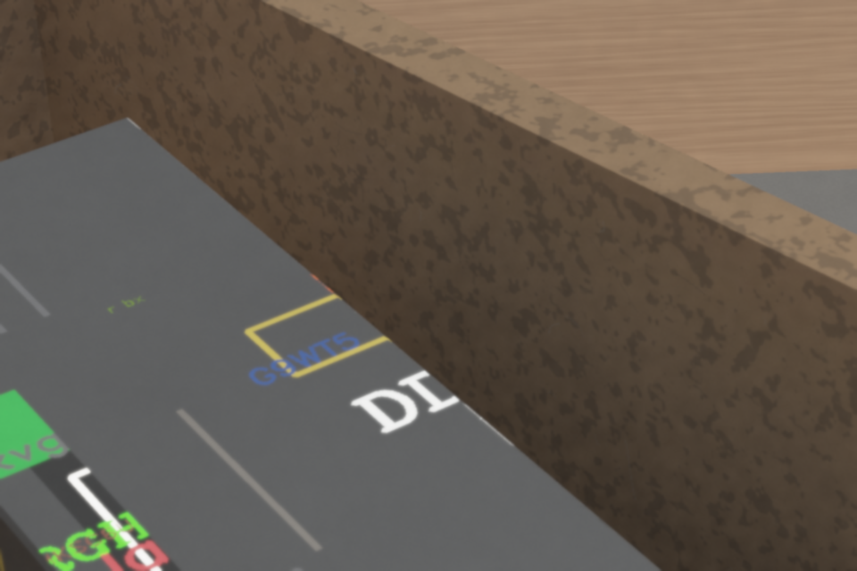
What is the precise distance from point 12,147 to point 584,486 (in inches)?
6.24

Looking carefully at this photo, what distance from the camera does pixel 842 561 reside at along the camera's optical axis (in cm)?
39.9

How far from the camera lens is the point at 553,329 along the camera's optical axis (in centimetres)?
43.0

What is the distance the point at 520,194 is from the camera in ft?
1.383

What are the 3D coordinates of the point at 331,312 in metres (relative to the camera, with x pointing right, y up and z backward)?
(-0.015, -0.004, -0.376)

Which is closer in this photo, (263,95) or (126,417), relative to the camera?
(126,417)

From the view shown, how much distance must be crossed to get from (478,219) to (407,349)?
1.71 inches

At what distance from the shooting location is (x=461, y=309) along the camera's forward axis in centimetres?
44.9

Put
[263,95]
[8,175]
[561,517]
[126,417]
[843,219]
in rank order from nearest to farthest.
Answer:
[561,517]
[126,417]
[8,175]
[263,95]
[843,219]

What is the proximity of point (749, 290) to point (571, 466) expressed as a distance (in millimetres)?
68

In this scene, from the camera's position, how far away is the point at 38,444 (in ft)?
1.153

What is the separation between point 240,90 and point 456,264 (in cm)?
6.0

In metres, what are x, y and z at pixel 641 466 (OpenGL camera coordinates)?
(0.037, -0.031, -0.428)

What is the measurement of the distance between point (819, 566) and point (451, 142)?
96 millimetres

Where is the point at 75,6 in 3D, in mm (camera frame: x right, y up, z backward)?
(-72, 57, -505)

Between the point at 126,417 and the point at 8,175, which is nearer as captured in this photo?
the point at 126,417

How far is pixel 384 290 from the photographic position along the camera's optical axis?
1.524 ft

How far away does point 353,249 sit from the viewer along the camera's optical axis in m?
0.467

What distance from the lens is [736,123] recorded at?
2.569 metres

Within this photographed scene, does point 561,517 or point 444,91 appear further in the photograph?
point 444,91

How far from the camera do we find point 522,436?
45.1cm

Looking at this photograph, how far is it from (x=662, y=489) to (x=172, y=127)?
0.134 metres

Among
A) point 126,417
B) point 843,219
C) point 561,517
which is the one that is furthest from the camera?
point 843,219
